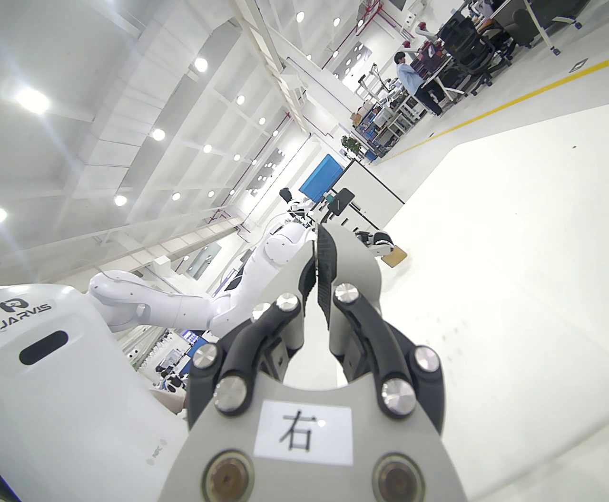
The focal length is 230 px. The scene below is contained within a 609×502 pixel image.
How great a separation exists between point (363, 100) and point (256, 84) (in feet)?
9.781

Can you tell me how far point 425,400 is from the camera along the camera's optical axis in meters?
0.064

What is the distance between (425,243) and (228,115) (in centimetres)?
677.5

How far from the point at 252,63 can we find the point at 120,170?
13.761ft

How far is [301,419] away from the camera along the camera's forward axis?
0.201 ft

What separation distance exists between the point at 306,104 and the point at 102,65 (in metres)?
5.103

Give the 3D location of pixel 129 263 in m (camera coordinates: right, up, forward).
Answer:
(-4.222, -0.743, 5.485)

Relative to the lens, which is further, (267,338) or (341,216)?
(341,216)

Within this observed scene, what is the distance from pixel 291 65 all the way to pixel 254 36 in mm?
1151

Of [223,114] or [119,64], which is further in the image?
[223,114]

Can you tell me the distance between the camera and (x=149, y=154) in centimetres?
496.5

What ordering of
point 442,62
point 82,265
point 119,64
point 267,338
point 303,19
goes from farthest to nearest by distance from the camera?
point 303,19, point 82,265, point 442,62, point 119,64, point 267,338

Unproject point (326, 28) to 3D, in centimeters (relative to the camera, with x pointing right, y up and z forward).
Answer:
(74.3, 563.5, 609.5)

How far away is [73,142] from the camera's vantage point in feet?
12.299

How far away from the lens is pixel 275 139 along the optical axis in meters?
7.450

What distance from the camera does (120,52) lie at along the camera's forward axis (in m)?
3.273

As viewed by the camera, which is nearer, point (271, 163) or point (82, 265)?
point (82, 265)

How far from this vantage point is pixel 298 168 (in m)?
7.262

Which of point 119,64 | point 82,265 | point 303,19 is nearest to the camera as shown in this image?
point 119,64

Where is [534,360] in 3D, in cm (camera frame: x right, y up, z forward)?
(20.3, -11.1, 17.5)

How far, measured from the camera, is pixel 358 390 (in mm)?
67

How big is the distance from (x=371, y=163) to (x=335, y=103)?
6.448ft

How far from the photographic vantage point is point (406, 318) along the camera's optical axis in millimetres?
371
